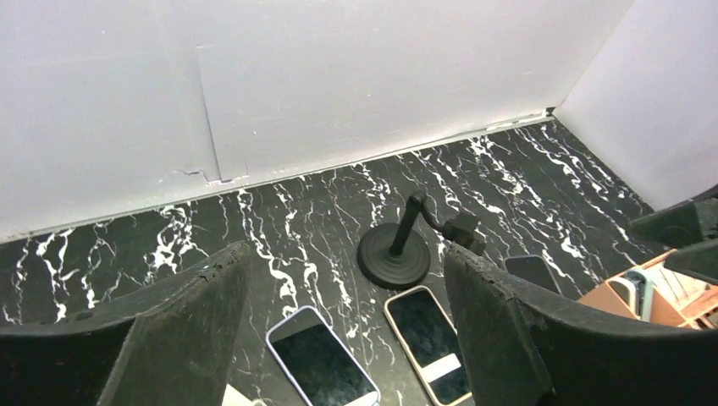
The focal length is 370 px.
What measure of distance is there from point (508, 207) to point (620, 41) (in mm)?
422

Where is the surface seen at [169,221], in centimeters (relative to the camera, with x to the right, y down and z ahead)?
(-28.0, 2.2, 55.9)

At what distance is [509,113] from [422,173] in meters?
0.288

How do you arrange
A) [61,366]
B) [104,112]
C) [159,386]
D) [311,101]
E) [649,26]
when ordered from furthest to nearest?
[649,26], [311,101], [104,112], [159,386], [61,366]

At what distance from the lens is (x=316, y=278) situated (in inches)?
20.89

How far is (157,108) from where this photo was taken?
0.478 meters

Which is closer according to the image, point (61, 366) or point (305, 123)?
point (61, 366)

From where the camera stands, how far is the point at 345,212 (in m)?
0.610

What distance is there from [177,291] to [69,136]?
1.628ft

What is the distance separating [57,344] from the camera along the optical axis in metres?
0.052

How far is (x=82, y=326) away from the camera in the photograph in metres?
0.062

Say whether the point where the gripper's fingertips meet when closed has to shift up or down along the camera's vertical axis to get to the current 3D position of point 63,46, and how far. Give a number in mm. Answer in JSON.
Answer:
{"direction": "up", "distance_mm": 189}

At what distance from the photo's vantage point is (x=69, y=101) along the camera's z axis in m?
0.428

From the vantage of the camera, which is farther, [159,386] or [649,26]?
[649,26]

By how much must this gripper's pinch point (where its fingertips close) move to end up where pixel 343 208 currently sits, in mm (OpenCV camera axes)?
(-13, -15, 466)

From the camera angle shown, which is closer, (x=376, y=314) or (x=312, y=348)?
(x=312, y=348)

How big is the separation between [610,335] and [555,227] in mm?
671

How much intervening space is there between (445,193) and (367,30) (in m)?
0.308

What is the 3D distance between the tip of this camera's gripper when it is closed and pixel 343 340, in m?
0.368

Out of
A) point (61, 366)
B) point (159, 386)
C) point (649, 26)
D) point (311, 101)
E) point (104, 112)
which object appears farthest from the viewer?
point (649, 26)

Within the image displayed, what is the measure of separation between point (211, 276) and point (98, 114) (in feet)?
1.518

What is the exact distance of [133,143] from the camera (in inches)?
19.68

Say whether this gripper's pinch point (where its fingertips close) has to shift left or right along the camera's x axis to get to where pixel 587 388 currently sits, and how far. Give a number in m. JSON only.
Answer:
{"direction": "right", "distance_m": 0.042}

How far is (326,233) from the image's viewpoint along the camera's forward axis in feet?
1.904

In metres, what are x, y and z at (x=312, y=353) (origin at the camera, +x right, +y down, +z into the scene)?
(-0.049, 0.183, 0.456)

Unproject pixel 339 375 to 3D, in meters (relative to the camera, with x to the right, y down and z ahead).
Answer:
(-0.015, 0.205, 0.444)

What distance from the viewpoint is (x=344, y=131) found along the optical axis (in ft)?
2.109
